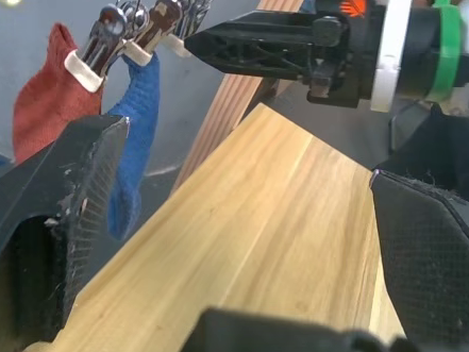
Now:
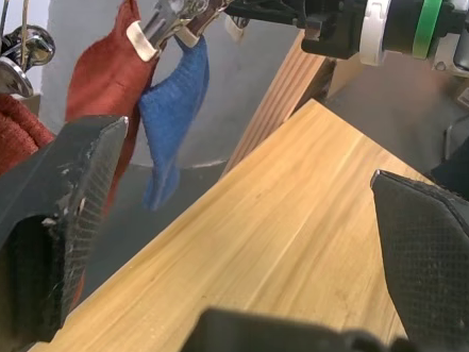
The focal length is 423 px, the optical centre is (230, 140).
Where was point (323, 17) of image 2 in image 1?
moved
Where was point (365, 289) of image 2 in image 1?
[325, 297]
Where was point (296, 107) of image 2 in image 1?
[245, 113]
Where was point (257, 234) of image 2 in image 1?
[213, 250]
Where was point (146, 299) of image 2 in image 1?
[97, 335]
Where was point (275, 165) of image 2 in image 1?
[228, 175]
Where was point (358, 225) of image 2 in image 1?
[315, 231]
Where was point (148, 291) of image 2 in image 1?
[99, 326]
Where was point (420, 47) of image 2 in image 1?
moved
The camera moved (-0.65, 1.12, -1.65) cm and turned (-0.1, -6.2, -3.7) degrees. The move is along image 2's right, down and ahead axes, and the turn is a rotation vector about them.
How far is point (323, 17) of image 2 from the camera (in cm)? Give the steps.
Same point in image 1: it moved, so can't triangulate
Depth by eye ≈ 22.0 cm
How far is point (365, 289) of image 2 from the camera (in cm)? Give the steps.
Same point in image 1: (325, 297)
Lens distortion: small
With the camera's turn undone = (325, 297) rotated by (0.1, 6.2, 3.7) degrees = (364, 308)
Parallax in y = 308 - 289 = 19 px
Pixels from centre = 308 - 140 = 168 px
Depth = (focal length × move down - pixels from centre × move ahead) / parallax = (423 × 1.12 - 168 × (-1.65)) / 19 = (473.76 - (-277.2)) / 19 = 750.96 / 19 = 39.5 cm
